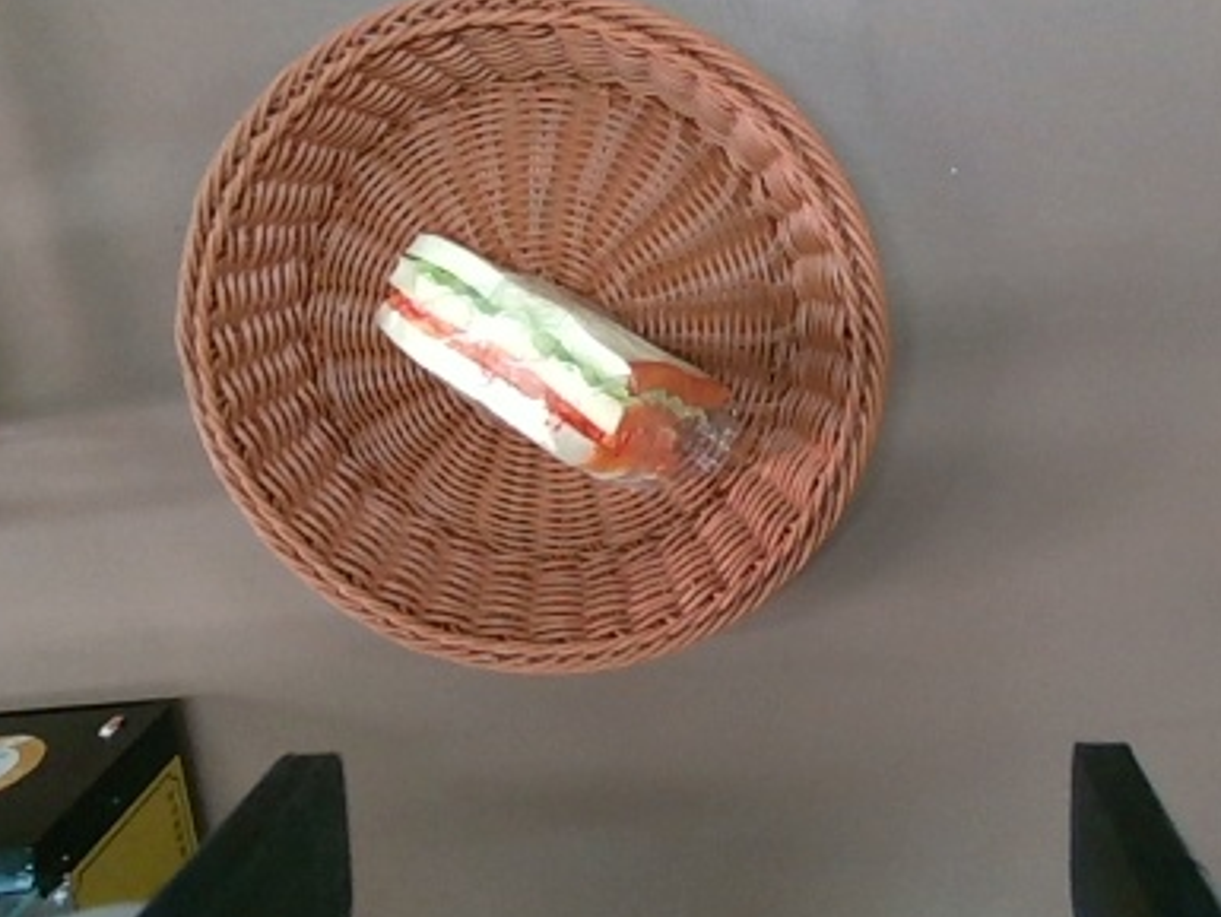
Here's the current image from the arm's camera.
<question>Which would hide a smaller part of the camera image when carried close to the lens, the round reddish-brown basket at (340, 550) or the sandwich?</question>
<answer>the sandwich</answer>
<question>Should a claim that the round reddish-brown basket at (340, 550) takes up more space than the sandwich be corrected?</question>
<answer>no</answer>
